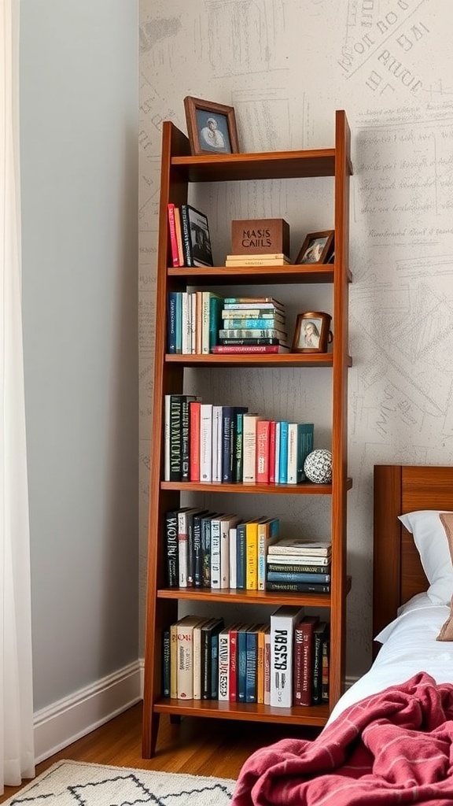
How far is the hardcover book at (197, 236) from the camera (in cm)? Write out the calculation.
Edge pixels: (191, 206), (198, 267)
Actual size ≈ 20.6 cm
Size in the image = √((198 − 191)² + (267 − 206)²) = 61 px
Focal length ≈ 920 px
Distance = focal length × actual size ÷ size in the image = 920 × 20.6 ÷ 61 = 310.7 cm
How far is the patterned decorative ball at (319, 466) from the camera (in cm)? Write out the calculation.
Edge pixels: (318, 449), (318, 484)
Actual size ≈ 11.3 cm
Size in the image = 484 − 449 = 35 px
Distance = focal length × actual size ÷ size in the image = 920 × 11.3 ÷ 35 = 297.0 cm
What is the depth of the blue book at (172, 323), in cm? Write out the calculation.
Edge pixels: (172, 292), (171, 354)
Actual size ≈ 20.3 cm
Size in the image = √((172 − 171)² + (354 − 292)²) = 62 px
Distance = focal length × actual size ÷ size in the image = 920 × 20.3 ÷ 62 = 301.2 cm
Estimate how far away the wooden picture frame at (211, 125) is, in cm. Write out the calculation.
Edge pixels: (197, 98), (197, 154)
Actual size ≈ 19.5 cm
Size in the image = 154 − 98 = 56 px
Distance = focal length × actual size ÷ size in the image = 920 × 19.5 ÷ 56 = 320.4 cm
